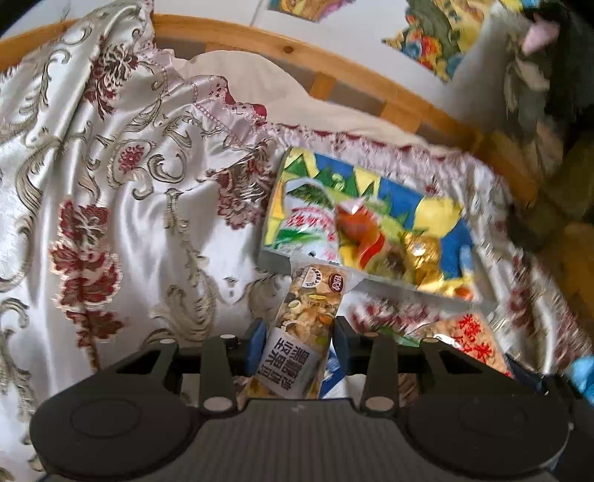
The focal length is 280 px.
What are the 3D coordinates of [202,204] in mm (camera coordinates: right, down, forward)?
(-107, -59, 286)

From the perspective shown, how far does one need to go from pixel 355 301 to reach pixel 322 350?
174 millimetres

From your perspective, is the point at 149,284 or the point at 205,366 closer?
the point at 205,366

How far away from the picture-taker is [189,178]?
0.302 meters

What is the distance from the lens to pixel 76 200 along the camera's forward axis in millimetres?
211

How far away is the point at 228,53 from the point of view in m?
0.437

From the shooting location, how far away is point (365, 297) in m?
0.309

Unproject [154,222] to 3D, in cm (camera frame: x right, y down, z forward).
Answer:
(-13.1, -3.2, 22.4)

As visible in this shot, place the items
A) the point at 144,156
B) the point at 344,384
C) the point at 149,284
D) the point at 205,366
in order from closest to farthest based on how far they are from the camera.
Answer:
the point at 205,366, the point at 149,284, the point at 344,384, the point at 144,156

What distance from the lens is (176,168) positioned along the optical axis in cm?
28.4

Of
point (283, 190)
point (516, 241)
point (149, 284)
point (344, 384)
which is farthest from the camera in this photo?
point (516, 241)

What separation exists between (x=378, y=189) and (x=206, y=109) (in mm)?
333

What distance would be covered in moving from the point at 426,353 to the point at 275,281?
0.713 feet

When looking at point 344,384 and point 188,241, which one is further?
point 188,241

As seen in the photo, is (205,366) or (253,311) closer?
(205,366)

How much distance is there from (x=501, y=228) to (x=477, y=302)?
260mm

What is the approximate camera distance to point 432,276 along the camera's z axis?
1.094ft

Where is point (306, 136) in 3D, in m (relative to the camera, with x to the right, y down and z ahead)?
(0.013, -0.236, 0.502)

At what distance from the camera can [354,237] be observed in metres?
0.355

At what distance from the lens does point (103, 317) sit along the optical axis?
0.552 feet

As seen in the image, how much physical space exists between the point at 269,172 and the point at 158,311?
29.6cm

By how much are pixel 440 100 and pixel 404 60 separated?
167mm

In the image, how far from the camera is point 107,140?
0.930ft
